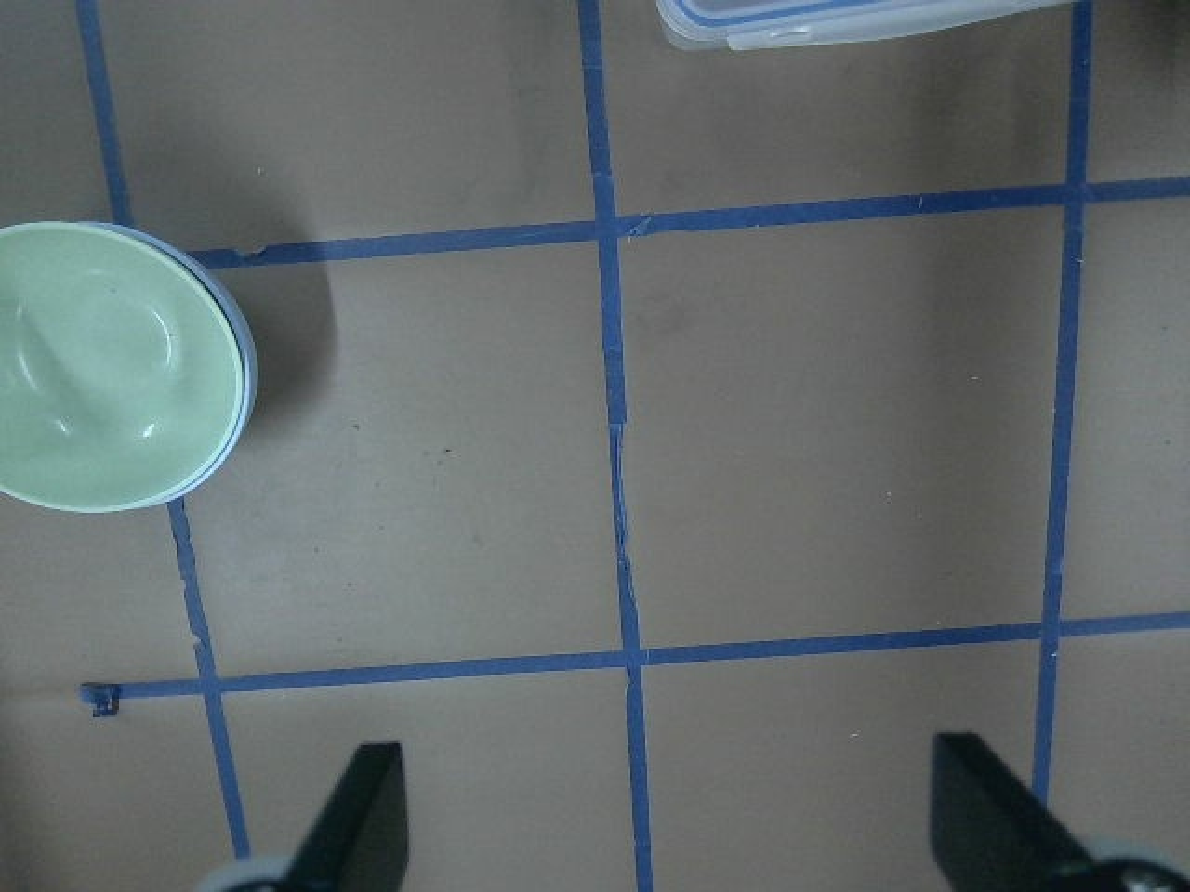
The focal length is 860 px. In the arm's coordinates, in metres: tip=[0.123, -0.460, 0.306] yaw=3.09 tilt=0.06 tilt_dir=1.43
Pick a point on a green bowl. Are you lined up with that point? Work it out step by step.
Green bowl: pixel (121, 367)
Where the gripper would land: (625, 454)
Offset right in the picture ≈ -0.256 m
Offset up in the picture ≈ 0.055 m
Picture right, in the arm's axes = (cos(yaw), sin(yaw)) = (cos(3.09), sin(3.09)) = (-0.999, 0.052)
Picture up, in the arm's axes = (-sin(yaw), cos(yaw)) = (-0.052, -0.999)
Move = offset right * picture right + offset up * picture up = -0.256 * (-0.999, 0.052) + 0.055 * (-0.052, -0.999) = (0.253, -0.068) m
Goal = tip + move = (0.123, -0.460) + (0.253, -0.068) = (0.376, -0.528) m
Length of the move = sqrt(0.253^2 + (-0.068)^2) = 0.262 m
Lined up (within 0.02 m)? 0.262 >= 0.02, so no
